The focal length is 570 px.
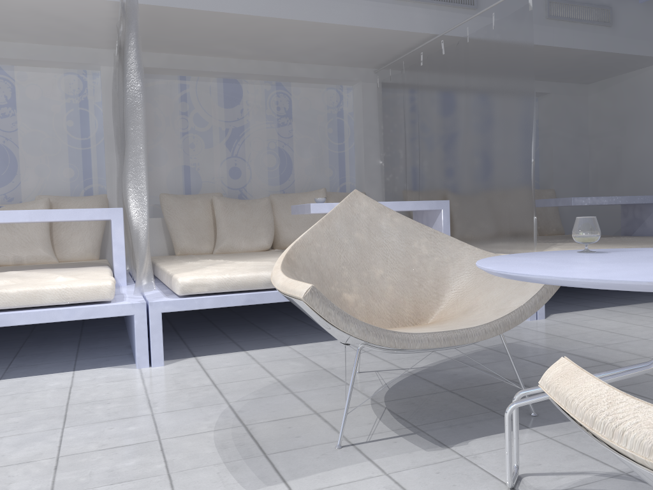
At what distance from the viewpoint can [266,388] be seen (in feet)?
7.13

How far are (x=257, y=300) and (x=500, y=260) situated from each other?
164 cm

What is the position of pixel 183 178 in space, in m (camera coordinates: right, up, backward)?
(-1.20, 0.56, -4.76)

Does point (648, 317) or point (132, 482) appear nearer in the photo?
point (132, 482)

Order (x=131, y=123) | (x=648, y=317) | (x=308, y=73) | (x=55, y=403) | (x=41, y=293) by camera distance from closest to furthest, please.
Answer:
(x=55, y=403), (x=41, y=293), (x=131, y=123), (x=648, y=317), (x=308, y=73)

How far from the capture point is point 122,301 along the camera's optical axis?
8.48 ft

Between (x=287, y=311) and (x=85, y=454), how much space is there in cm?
244

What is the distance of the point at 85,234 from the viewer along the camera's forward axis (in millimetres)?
4185

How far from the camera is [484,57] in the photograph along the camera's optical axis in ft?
12.1

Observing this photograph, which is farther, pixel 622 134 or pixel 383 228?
pixel 622 134

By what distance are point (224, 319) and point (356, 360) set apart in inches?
89.8

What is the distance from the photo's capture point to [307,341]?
299 centimetres

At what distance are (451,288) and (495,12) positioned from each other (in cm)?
319

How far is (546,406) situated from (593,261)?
0.87 metres

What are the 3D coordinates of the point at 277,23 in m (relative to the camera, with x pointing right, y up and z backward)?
(-0.34, 1.52, -3.90)

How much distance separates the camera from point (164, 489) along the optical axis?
1.38 m

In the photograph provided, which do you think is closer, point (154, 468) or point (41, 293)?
point (154, 468)

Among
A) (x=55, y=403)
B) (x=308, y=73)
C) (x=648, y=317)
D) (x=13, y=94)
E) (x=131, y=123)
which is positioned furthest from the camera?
(x=308, y=73)

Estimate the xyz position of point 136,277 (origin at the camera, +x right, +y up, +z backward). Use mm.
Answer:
(-847, -144, -2526)

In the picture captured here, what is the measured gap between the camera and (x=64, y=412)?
1976 mm

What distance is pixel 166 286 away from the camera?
314 cm

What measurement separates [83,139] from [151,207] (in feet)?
2.41

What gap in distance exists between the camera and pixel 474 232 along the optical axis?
3.89 meters
